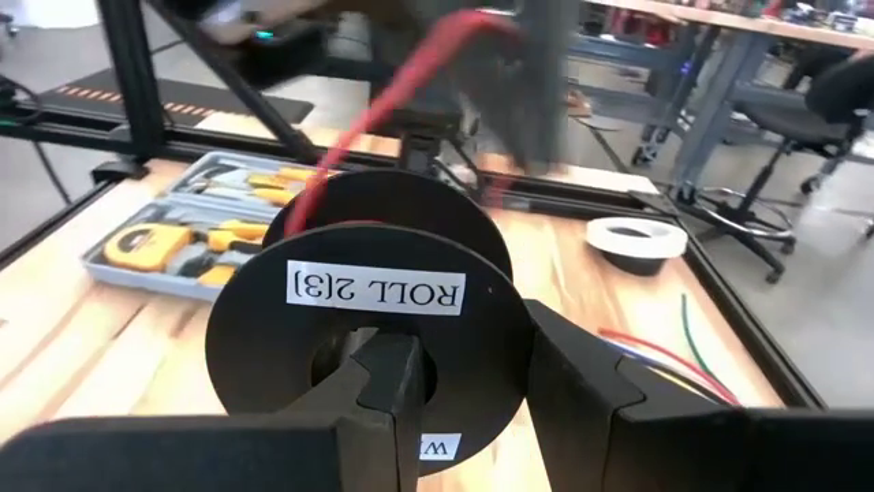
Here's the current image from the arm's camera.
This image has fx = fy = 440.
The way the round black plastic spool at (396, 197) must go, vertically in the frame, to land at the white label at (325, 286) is down.
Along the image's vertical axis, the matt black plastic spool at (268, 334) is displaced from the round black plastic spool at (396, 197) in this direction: down.
